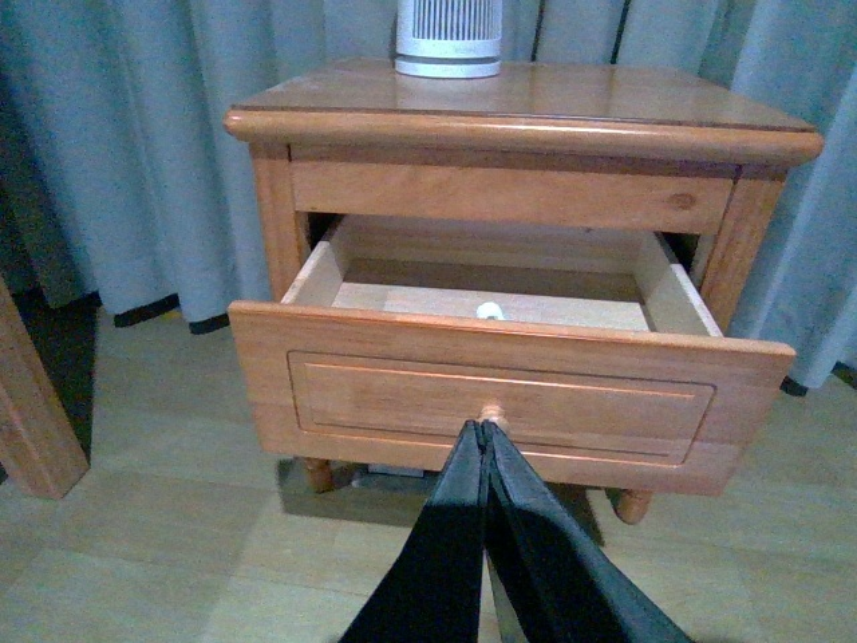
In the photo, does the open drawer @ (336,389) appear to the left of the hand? yes
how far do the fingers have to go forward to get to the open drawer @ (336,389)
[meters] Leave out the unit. 0.241
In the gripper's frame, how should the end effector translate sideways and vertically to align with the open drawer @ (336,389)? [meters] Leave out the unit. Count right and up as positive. [-0.076, -0.165]
